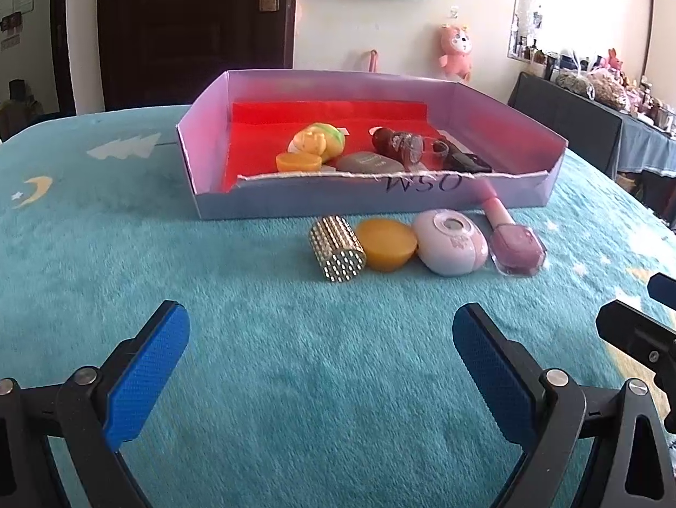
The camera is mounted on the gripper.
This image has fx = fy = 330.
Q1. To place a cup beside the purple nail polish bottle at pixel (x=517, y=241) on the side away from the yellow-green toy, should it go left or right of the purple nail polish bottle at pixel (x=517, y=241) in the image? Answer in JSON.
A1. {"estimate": "right"}

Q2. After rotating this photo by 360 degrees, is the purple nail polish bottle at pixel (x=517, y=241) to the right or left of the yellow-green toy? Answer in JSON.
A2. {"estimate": "right"}

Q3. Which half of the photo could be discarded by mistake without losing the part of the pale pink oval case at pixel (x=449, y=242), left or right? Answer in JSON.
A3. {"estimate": "left"}

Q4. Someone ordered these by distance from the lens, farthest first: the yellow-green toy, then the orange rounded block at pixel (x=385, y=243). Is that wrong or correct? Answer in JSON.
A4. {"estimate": "correct"}

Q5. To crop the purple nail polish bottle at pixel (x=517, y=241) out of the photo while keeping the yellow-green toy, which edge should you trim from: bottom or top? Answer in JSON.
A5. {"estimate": "bottom"}

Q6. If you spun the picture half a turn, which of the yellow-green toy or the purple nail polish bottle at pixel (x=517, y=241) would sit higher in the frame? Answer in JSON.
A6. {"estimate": "the purple nail polish bottle"}

